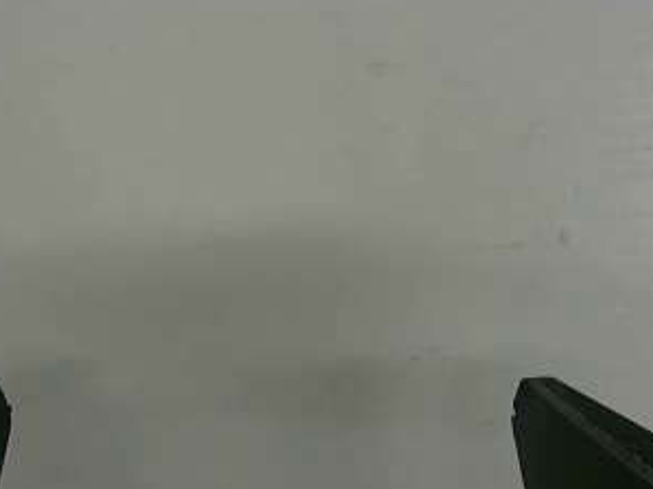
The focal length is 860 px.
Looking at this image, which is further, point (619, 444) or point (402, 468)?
point (402, 468)

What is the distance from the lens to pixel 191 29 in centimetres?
22.7

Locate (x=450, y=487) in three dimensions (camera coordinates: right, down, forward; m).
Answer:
(0.031, 0.060, 0.209)

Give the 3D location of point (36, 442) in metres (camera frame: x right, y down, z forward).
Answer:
(-0.084, 0.057, 0.239)

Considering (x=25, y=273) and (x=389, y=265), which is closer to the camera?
(x=389, y=265)

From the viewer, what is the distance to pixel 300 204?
21.9 cm

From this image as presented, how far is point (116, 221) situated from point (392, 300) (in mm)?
79

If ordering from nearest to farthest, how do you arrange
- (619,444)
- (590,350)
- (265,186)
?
1. (619,444)
2. (590,350)
3. (265,186)

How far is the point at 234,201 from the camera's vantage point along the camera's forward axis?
0.734 ft

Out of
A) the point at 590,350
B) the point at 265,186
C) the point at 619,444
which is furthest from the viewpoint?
the point at 265,186

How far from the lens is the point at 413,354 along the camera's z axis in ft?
0.695

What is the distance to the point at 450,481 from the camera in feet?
0.687

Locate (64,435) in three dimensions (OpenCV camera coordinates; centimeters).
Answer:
(-7.5, 5.4, 23.7)

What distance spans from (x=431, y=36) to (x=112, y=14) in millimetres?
87

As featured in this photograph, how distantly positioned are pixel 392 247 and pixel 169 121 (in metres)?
0.069

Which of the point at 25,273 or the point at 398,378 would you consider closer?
the point at 398,378

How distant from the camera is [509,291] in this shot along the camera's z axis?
0.206m

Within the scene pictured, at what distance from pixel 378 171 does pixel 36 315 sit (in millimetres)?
106

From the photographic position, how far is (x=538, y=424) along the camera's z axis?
13.9cm

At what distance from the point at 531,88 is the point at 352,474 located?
0.343ft

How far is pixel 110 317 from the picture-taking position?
233mm

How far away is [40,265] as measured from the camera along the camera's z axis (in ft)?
0.783
